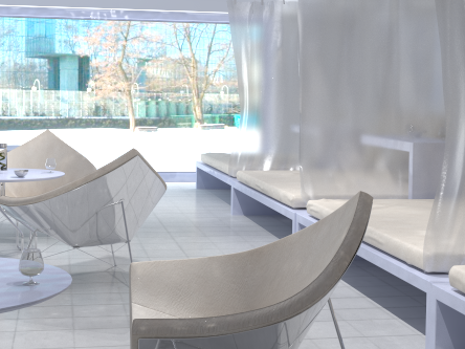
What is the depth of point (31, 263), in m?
2.459
